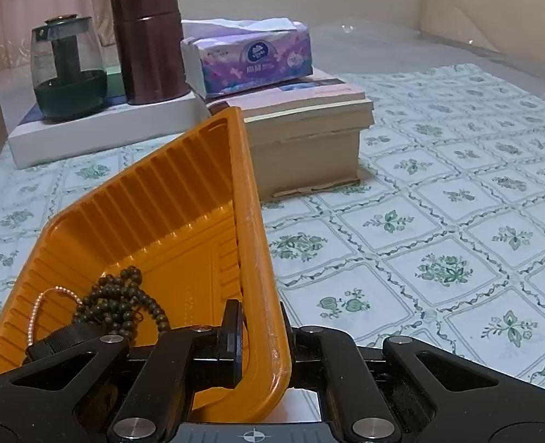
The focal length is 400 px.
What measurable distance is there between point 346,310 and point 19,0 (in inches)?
89.65

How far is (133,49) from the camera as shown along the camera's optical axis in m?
0.578

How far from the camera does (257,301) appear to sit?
0.116 metres

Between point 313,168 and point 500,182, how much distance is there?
0.246 m

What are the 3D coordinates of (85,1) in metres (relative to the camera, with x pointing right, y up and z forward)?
(-0.976, 1.161, 1.759)

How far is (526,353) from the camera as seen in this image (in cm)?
24.4

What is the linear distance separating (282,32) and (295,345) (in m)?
0.413

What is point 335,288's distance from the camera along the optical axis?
327 mm

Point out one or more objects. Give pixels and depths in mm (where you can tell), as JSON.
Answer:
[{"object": "thin pale bead chain", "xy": [44, 304]}, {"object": "dark red canister", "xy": [148, 43], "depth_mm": 573}, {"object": "glass kettle", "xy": [67, 76]}, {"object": "orange ribbed tray", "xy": [167, 211], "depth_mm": 338}, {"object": "white box", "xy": [102, 130], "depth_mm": 588}, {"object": "dark bead necklace", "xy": [124, 304]}]

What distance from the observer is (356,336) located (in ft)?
0.920

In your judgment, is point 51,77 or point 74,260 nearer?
point 74,260

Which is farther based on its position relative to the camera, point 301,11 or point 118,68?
point 301,11

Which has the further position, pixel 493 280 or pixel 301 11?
pixel 301 11

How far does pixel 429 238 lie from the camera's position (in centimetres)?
37.6

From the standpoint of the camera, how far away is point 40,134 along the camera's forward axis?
0.558 metres

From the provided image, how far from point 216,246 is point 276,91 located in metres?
0.235

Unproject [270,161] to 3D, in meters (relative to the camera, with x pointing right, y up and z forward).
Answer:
(-0.002, 0.064, 0.431)

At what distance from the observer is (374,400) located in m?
0.066
